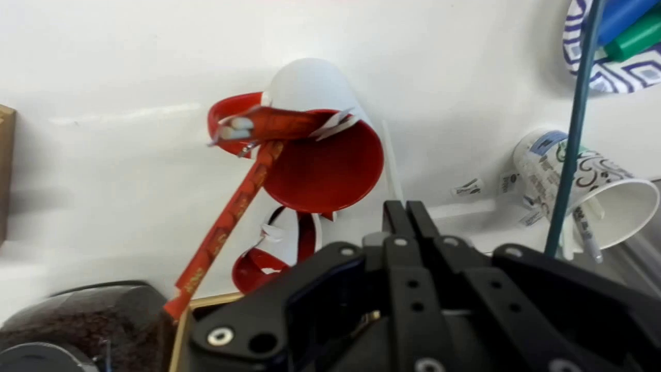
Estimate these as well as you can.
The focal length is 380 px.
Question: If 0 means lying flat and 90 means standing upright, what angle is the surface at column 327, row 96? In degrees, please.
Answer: 85

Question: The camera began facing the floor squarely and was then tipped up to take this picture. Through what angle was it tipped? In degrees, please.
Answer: 40

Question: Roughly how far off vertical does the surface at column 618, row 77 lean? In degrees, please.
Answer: 32

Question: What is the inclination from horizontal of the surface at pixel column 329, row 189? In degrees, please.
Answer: 78

